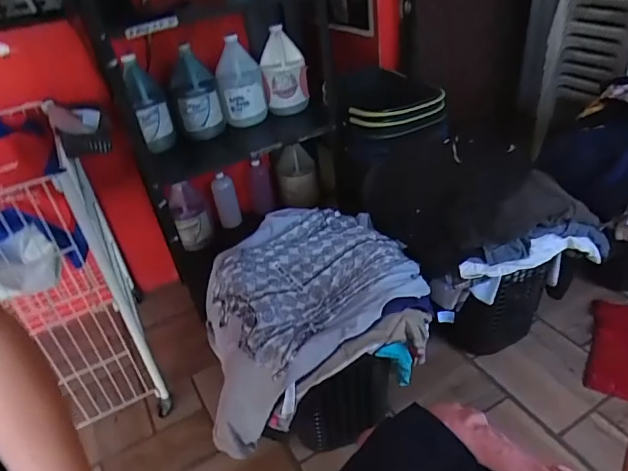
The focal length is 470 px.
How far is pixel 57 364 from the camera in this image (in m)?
1.14

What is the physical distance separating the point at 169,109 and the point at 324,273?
71.9 cm

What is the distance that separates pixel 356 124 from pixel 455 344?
2.508 ft

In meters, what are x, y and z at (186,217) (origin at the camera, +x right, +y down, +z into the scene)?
(-0.438, -0.063, 1.604)

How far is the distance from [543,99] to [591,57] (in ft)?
0.82

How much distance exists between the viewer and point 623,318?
1.45 meters

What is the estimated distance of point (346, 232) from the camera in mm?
1208

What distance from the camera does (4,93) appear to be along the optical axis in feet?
4.50

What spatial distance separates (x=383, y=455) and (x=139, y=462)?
79.9cm

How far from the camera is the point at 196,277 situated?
66.52 inches

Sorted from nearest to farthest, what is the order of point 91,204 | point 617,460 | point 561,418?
point 617,460, point 561,418, point 91,204

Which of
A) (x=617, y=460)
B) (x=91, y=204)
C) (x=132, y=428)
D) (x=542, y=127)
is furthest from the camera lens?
(x=542, y=127)

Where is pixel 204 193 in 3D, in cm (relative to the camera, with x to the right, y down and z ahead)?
(-38.1, -14.5, 162.3)

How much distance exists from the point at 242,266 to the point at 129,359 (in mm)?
409

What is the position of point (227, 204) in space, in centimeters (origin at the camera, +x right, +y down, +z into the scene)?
(-32.1, -11.5, 173.7)

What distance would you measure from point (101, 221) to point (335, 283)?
0.92 metres

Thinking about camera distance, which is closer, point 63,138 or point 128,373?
point 63,138

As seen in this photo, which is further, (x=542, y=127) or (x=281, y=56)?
(x=542, y=127)

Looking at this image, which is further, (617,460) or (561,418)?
(561,418)

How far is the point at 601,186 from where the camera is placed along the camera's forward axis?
1.23m

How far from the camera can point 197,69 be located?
4.490 feet

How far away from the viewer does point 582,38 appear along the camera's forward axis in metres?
1.74

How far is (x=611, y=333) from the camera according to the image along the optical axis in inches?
55.56
